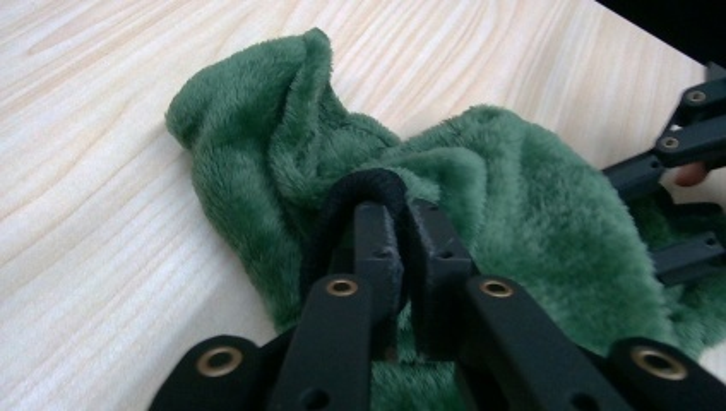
Identify whichever of point (129, 31) and the fleece located at (519, 196) lies farther from the camera.

point (129, 31)

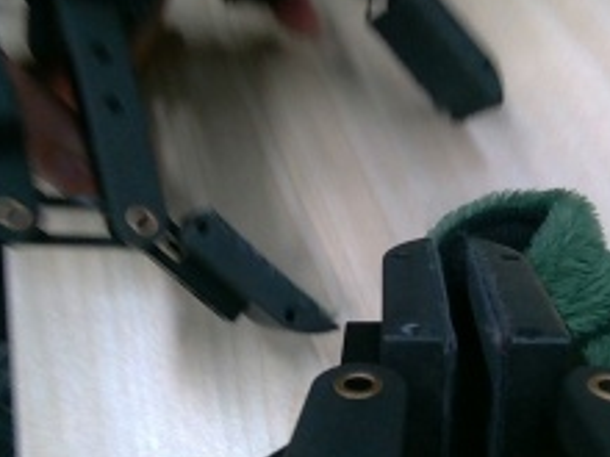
Identify whichever of point (561, 59) and point (558, 220) lies farther from the camera.

point (561, 59)

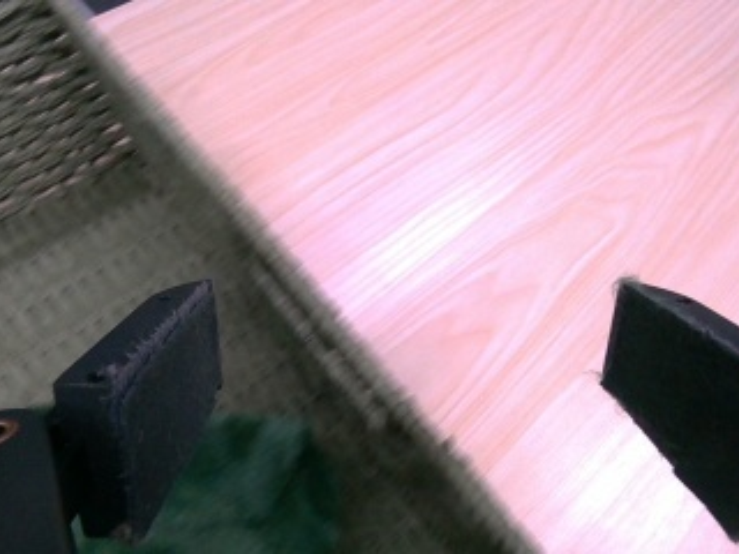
Identify whichever of the cloth located at (252, 485) and point (419, 280) lies farther from the camera.

point (419, 280)

